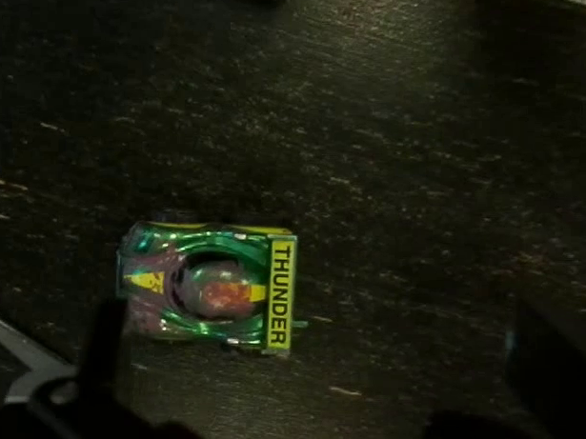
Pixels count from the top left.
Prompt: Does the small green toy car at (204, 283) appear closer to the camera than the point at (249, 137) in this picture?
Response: Yes

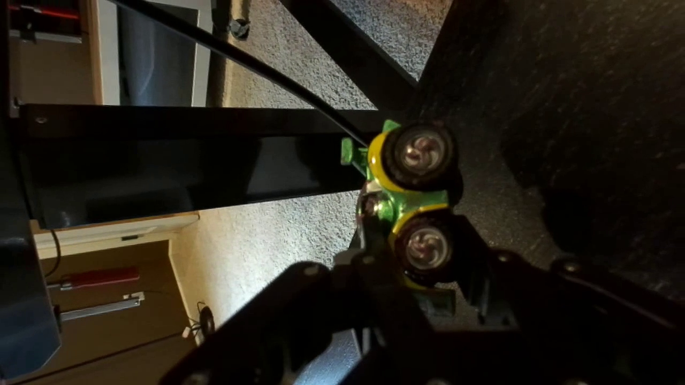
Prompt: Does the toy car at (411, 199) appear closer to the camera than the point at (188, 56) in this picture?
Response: Yes

